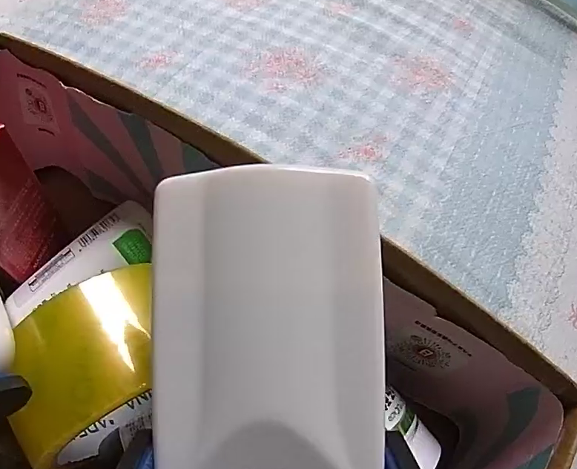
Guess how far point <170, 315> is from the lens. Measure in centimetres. 10.6
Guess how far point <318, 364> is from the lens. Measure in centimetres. 10.1
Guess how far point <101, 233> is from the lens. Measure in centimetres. 19.5
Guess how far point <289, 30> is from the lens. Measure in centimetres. 34.0
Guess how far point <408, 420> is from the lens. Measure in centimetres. 15.7
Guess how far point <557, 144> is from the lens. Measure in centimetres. 32.6
